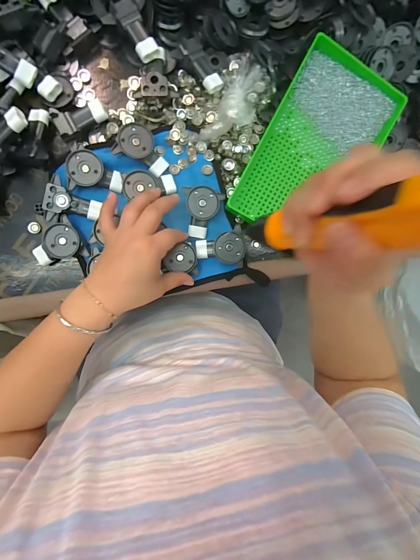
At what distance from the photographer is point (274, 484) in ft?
0.647

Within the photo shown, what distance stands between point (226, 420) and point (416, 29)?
535 mm

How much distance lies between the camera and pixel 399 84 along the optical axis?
0.353 metres

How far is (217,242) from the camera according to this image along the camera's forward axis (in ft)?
1.109

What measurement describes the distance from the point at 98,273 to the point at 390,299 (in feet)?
2.060

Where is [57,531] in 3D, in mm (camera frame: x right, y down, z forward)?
(-102, 168, 169)

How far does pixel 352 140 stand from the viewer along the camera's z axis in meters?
0.355

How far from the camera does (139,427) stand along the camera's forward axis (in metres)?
0.233

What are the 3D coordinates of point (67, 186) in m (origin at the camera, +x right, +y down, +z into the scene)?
(-0.180, -0.117, 0.320)

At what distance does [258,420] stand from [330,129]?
0.379 m

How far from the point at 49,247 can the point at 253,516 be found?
13.36 inches

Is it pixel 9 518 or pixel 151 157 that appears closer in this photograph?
pixel 9 518

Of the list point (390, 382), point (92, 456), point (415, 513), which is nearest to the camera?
point (415, 513)

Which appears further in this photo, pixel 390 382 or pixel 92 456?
pixel 390 382

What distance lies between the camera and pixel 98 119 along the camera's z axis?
0.320 metres

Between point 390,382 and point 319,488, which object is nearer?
point 319,488

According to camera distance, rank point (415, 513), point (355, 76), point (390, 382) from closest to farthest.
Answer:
1. point (415, 513)
2. point (390, 382)
3. point (355, 76)

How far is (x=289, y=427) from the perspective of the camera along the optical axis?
23.2 cm

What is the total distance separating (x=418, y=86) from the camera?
351 mm

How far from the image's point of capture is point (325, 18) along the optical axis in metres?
0.324

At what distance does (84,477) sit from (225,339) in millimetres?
211

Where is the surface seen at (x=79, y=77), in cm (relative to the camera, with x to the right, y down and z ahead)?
(-16.9, -26.3, 32.9)

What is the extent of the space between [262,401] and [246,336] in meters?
0.130
